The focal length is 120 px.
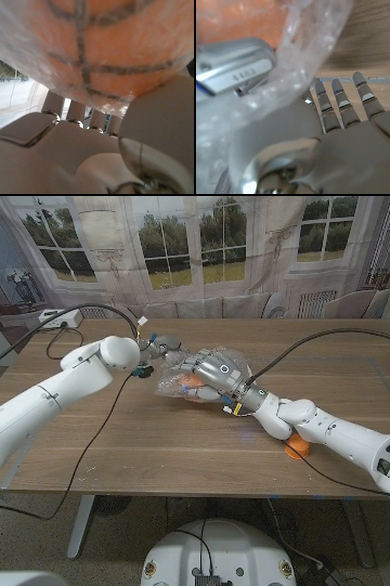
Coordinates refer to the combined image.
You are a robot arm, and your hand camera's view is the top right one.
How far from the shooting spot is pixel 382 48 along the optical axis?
142mm

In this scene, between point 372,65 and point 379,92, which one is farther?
point 379,92

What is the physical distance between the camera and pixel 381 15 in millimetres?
115

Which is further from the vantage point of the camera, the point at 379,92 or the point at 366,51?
the point at 379,92

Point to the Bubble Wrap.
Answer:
[291,70]

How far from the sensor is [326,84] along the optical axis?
27.8 centimetres

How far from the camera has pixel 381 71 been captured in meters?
0.174

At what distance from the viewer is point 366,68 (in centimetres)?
18.3

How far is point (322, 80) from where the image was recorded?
27.1 centimetres

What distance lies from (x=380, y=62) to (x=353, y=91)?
0.329ft

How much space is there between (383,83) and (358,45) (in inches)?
3.75

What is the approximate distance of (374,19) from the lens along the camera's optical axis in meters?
0.121

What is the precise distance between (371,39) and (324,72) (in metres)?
0.110

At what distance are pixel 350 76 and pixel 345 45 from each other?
7.1cm

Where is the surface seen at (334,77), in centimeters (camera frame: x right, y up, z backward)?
(8.9, 3.7, -24.3)

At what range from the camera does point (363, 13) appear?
0.401 ft

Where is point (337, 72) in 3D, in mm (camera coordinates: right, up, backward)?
(87, 44, -226)
